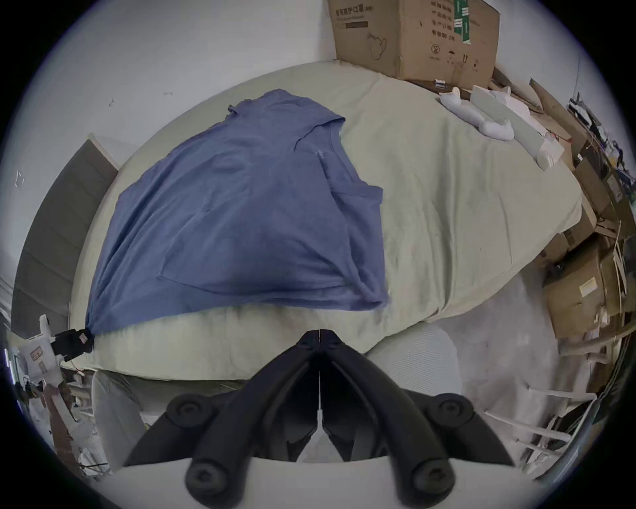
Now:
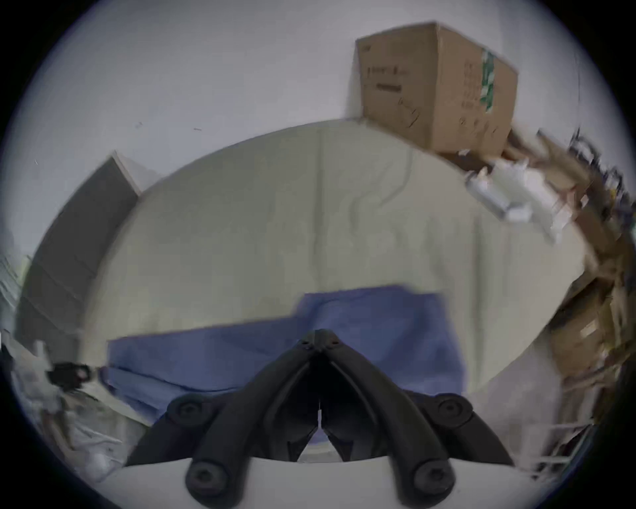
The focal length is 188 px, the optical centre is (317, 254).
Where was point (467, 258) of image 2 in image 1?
[430, 149]
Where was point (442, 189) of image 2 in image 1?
[407, 100]
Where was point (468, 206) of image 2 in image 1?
[436, 113]
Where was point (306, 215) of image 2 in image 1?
[254, 132]
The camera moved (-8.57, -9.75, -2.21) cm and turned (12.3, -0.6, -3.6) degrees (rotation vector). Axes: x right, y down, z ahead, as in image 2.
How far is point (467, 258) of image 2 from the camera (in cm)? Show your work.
Same point in image 1: (430, 149)
Lens distortion: too large to triangulate
Depth by eye ≈ 25.7 cm
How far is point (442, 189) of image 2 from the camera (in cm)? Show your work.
Same point in image 1: (407, 100)
Lens distortion: too large to triangulate
Depth by eye ≈ 37.8 cm
